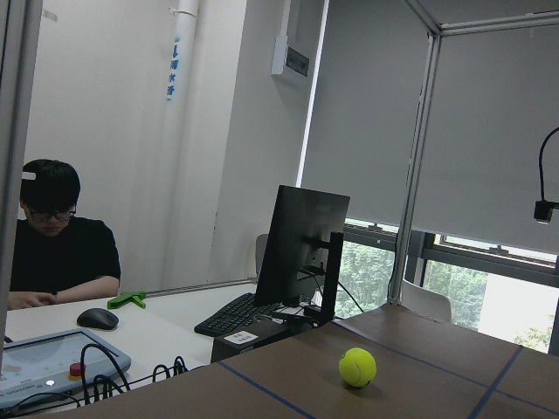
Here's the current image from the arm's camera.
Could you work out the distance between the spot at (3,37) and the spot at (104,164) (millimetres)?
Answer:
About 2268 millimetres.
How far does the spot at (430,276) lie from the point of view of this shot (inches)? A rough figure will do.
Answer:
I'd say 108 inches.
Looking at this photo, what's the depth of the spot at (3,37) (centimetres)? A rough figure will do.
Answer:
About 40 centimetres from the camera.
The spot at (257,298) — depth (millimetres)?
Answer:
I'd say 1014 millimetres.
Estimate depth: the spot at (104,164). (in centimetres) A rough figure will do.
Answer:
Close to 252 centimetres.
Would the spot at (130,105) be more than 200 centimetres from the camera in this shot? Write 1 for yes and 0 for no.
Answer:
1
